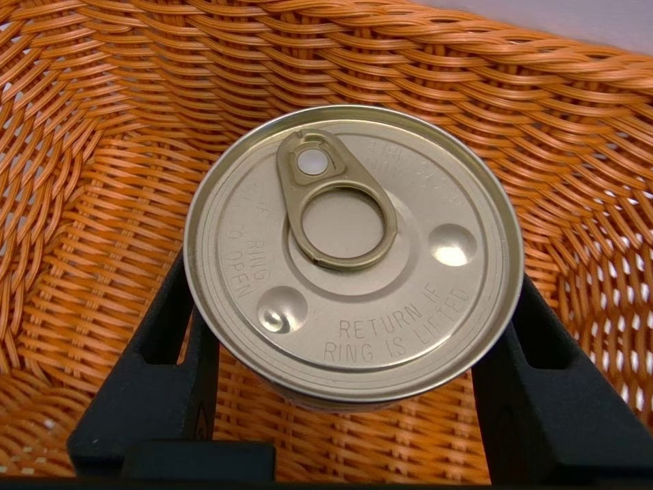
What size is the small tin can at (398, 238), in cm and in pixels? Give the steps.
Actual span ≈ 6.6 cm
Opposite edges: (197, 306), (509, 202)
Span in the image = sqrt((509 - 197)^2 + (306 - 202)^2) = 329 px
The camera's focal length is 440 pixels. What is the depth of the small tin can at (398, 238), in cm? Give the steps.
Depth = focal length * actual span / span in the image = 440 * 6.6 / 329 = 8.8 cm
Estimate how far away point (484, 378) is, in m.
0.09
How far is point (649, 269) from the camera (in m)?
0.16
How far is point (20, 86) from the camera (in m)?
0.18
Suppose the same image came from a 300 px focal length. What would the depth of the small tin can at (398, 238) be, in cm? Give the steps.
Depth = focal length * actual span / span in the image = 300 * 6.6 / 329 = 6.0 cm
